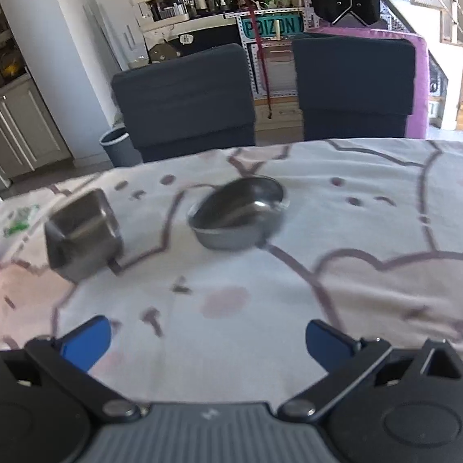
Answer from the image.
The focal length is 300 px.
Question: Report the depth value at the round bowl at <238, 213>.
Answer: 37.5 cm

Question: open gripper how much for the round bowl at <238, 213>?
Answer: 11.1 cm

